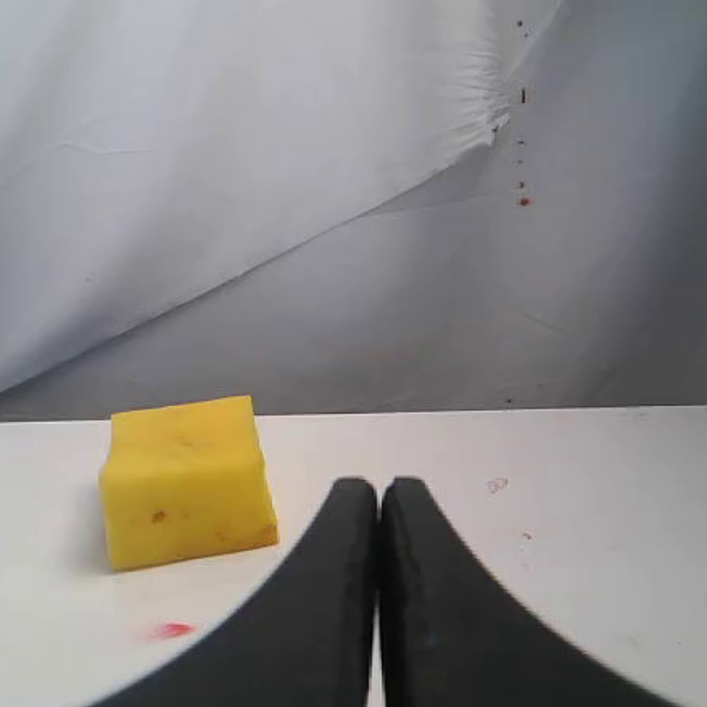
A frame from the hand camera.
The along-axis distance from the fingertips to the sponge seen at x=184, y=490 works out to 342 mm.
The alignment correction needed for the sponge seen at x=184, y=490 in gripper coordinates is 113 mm left and 183 mm down.
